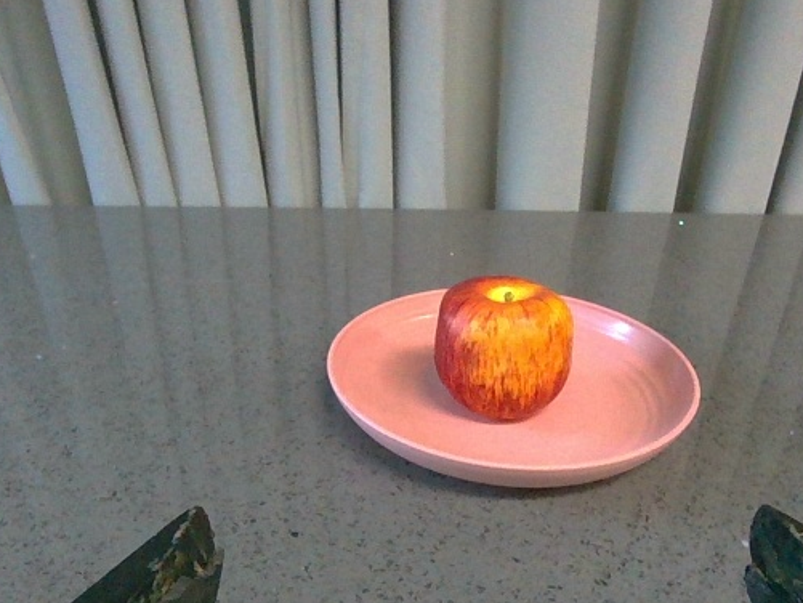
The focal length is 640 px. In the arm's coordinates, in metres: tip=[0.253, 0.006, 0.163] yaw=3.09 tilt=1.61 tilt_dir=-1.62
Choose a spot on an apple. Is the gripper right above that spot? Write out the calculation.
Apple: at (504, 347)
Going straight down, the gripper lands: below the picture
Gap right in the picture ~ 0.034 m
Gap up in the picture ~ 0.190 m
Picture right, in the arm's axes = (cos(yaw), sin(yaw)) = (cos(3.09), sin(3.09)) = (-0.999, 0.052)
Picture up, in the arm's axes = (-sin(yaw), cos(yaw)) = (-0.052, -0.999)
Move = gap right * picture right + gap up * picture up = 0.034 * (-0.999, 0.052) + 0.190 * (-0.052, -0.999) = (-0.044, -0.188) m
Target = tip + move = (0.253, 0.006) + (-0.044, -0.188) = (0.209, -0.182) m
Length of the move = sqrt((-0.044)**2 + (-0.188)**2) = 0.193 m
Lined up (within 0.02 m)? 0.193 >= 0.02, so no
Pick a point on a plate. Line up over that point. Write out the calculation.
Plate: at (624, 403)
Going straight down, the gripper lands: below the picture
Gap right in the picture ~ 0.109 m
Gap up in the picture ~ 0.222 m
Picture right, in the arm's axes = (cos(yaw), sin(yaw)) = (cos(3.09), sin(3.09)) = (-0.999, 0.052)
Picture up, in the arm's axes = (-sin(yaw), cos(yaw)) = (-0.052, -0.999)
Move = gap right * picture right + gap up * picture up = 0.109 * (-0.999, 0.052) + 0.222 * (-0.052, -0.999) = (-0.120, -0.216) m
Target = tip + move = (0.253, 0.006) + (-0.120, -0.216) = (0.133, -0.210) m
Length of the move = sqrt((-0.120)**2 + (-0.216)**2) = 0.247 m
Lined up before the move (within 0.02 m)? 0.247 >= 0.02, so no
